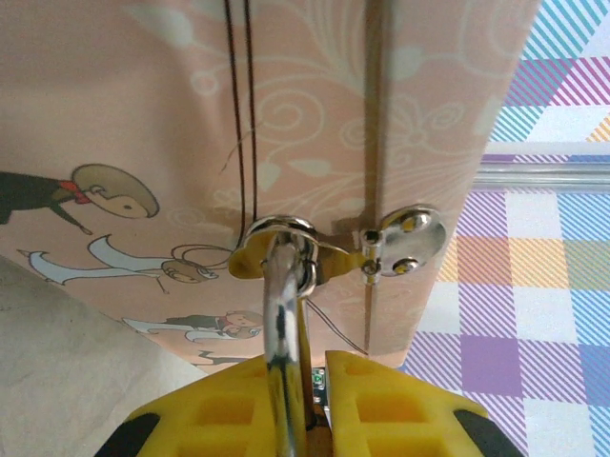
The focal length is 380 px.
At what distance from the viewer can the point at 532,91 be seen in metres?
0.519

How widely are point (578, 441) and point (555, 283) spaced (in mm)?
235

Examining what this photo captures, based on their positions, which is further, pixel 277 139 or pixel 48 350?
pixel 48 350

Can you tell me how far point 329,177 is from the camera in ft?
0.218

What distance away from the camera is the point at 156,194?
0.072m

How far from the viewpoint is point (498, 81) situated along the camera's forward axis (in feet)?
0.168

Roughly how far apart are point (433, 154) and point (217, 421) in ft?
0.201

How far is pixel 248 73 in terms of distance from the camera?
0.174 feet

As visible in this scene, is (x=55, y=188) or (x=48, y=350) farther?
(x=48, y=350)

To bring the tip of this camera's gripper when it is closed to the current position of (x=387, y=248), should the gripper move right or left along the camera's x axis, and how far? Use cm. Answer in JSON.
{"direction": "right", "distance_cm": 1.8}

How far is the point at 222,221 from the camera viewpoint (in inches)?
3.05

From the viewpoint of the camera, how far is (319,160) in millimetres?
64

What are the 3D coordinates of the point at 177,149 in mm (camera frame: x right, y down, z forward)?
(-21, -14, 63)

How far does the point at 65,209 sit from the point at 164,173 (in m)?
0.027

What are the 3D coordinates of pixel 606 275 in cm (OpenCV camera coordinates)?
(51.0, 7.6, 61.4)

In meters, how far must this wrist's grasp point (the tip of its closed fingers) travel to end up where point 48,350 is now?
0.085

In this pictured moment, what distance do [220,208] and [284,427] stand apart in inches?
1.62

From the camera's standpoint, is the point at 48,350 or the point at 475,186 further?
the point at 475,186

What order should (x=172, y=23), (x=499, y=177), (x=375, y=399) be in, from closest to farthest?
1. (x=172, y=23)
2. (x=375, y=399)
3. (x=499, y=177)

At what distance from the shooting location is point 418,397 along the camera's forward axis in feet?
0.223

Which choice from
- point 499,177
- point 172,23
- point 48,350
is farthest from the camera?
point 499,177

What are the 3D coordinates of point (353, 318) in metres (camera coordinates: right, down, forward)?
(0.016, 0.027, 0.114)

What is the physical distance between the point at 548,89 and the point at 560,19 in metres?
0.114

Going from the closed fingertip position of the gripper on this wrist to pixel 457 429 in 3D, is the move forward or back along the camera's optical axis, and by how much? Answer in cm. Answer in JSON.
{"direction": "back", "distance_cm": 3.5}

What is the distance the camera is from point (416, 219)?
7.1 centimetres

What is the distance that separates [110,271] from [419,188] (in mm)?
81

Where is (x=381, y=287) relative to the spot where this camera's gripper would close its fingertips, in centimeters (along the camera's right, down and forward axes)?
(2.0, -2.1, 0.2)
